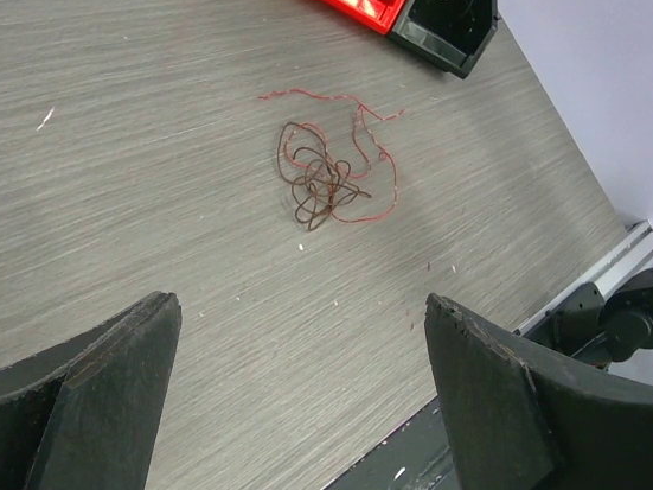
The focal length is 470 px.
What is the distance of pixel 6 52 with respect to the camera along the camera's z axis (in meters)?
0.369

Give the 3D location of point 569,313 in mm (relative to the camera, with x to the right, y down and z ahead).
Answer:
(286, 81, 552)

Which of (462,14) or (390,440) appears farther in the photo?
(462,14)

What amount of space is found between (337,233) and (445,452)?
0.234 meters

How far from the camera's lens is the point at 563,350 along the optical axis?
1.746ft

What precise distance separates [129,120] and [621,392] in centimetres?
41.4

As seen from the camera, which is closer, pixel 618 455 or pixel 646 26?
pixel 618 455

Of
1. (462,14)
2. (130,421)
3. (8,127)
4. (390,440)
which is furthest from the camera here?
(462,14)

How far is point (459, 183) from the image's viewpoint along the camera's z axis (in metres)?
0.568

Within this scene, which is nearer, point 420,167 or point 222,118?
point 222,118

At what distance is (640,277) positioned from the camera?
0.484m

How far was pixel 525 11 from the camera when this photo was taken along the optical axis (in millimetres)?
740

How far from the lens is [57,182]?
35.6 cm

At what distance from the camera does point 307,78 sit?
1.666 ft

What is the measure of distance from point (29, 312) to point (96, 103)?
0.183m

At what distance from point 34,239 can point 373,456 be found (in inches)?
12.97

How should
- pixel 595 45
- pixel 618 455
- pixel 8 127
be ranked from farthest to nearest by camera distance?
pixel 595 45 → pixel 8 127 → pixel 618 455

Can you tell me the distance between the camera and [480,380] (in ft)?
0.338

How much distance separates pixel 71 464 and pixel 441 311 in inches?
3.77

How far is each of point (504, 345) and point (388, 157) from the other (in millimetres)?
447

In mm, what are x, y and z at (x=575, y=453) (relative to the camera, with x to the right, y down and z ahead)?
(36, 30, 68)

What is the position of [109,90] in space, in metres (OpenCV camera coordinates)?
(-0.190, -0.135, 0.399)

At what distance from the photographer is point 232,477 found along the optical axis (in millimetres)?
351
